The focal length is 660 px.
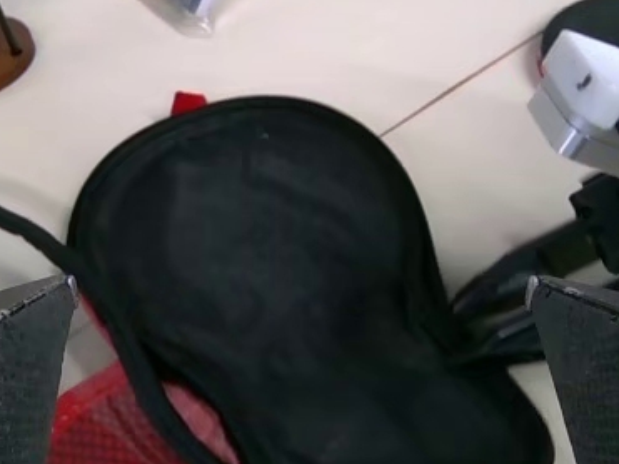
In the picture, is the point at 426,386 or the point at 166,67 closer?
the point at 426,386

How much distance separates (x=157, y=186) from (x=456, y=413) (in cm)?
18.5

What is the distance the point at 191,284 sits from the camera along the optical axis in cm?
30.2

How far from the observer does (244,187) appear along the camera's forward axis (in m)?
0.34

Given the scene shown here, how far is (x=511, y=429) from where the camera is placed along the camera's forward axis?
0.832 ft

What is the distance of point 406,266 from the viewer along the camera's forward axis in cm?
30.7

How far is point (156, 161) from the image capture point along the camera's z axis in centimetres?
35.3

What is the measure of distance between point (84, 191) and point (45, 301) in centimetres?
27.2

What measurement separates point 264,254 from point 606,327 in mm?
238

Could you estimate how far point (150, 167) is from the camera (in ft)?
1.15

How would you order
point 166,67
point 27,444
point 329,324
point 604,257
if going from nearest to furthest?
1. point 27,444
2. point 604,257
3. point 329,324
4. point 166,67

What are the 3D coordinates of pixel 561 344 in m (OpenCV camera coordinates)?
(0.035, 0.016, 0.095)

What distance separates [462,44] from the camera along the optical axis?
43.6 cm

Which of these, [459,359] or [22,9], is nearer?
[459,359]

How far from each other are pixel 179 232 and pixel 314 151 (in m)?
0.09

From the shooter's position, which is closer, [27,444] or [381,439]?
[27,444]

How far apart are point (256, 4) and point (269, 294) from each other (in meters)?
0.27

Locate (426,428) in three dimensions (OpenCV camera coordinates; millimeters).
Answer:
(44, 76, 256)

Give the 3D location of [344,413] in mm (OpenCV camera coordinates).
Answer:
(13, 72, 260)

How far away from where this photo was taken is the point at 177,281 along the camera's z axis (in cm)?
30.3

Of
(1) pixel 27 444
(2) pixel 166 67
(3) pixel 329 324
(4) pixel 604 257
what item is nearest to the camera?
(1) pixel 27 444

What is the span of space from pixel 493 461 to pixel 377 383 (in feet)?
0.17

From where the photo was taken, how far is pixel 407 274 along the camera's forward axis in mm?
304
